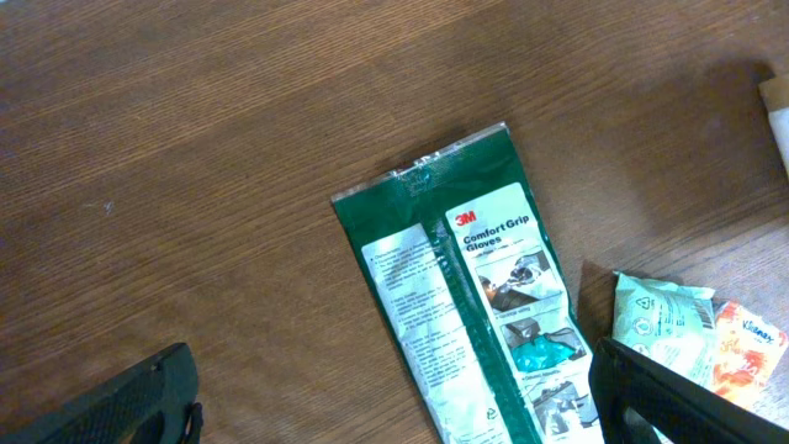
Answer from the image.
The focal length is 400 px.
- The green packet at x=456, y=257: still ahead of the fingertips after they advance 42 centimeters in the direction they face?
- No
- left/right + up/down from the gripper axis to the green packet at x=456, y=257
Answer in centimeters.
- Right by 4.6 centimeters, down by 8.4 centimeters
